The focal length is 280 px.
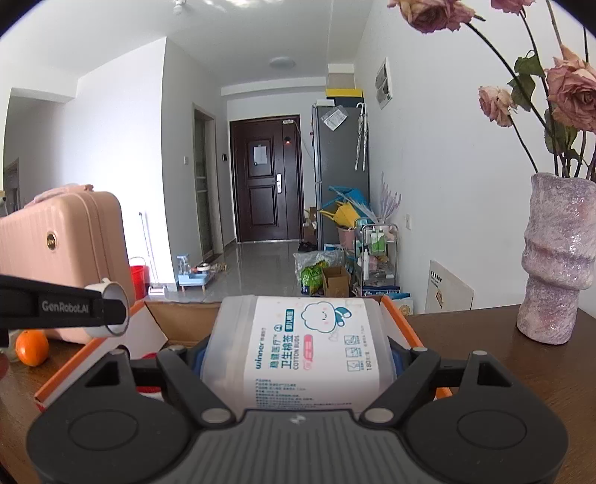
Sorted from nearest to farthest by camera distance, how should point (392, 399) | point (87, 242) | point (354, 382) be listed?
point (392, 399) < point (354, 382) < point (87, 242)

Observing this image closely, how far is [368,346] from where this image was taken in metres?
0.105

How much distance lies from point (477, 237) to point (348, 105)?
233.3 centimetres

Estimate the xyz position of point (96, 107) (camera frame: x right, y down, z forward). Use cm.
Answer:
(-223.7, -179.0, 205.9)

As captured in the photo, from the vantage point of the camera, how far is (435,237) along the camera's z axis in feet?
4.003

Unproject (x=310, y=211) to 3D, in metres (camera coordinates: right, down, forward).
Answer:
(0.168, -0.854, 4.033)

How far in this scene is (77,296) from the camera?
9.0cm

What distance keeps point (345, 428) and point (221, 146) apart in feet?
14.657

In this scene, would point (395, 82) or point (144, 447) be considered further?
point (395, 82)

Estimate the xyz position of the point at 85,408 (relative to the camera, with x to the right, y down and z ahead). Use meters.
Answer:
(-0.052, 0.034, 0.046)

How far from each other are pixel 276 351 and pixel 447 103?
4.105 ft

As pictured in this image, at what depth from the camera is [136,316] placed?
1.040 ft

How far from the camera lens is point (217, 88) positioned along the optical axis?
138.91 inches

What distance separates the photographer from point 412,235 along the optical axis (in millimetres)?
1552

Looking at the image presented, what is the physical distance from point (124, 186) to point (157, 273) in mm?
981

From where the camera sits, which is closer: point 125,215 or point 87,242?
point 87,242

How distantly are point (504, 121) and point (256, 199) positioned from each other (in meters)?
4.456

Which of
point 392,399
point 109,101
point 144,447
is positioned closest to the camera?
point 144,447

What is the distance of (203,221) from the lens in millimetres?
3524

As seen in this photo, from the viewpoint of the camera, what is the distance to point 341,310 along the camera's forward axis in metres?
0.122

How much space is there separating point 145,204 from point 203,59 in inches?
79.94

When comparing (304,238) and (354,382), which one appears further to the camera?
(304,238)

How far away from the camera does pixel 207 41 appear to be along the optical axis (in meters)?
2.175
